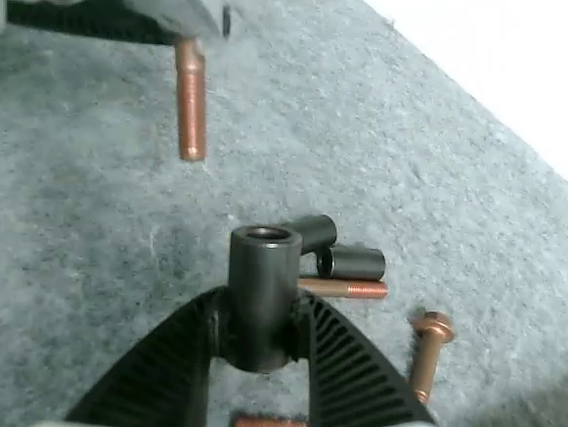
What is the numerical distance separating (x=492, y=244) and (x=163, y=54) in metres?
0.253

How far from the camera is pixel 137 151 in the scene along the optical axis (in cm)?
22.8

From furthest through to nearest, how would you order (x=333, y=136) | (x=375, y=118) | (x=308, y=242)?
(x=375, y=118), (x=333, y=136), (x=308, y=242)

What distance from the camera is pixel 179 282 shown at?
197mm

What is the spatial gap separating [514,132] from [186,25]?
382 millimetres

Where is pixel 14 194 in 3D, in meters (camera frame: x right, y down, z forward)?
(-0.115, -0.008, 0.189)

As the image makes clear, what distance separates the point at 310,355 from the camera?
0.328 feet

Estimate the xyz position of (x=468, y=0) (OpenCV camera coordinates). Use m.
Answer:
(0.168, -0.193, 0.403)

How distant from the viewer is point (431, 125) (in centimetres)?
36.6

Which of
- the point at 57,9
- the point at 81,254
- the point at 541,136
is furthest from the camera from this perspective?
the point at 541,136

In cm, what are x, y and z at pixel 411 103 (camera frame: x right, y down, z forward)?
(10.7, -9.3, 37.4)

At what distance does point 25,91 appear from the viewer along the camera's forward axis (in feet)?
0.728

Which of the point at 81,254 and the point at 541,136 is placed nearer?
the point at 81,254

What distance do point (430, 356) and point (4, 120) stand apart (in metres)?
0.232

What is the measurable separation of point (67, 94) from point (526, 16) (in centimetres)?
36.8

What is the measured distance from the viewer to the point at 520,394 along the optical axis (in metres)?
0.237

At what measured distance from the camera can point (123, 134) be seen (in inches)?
9.08

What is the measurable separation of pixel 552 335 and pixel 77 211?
0.926 feet

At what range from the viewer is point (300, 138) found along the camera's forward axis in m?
0.288

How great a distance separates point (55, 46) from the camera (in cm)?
24.7

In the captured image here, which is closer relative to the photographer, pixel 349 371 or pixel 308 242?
pixel 349 371

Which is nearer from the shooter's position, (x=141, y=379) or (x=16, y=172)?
(x=141, y=379)

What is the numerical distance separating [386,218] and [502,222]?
0.354 ft
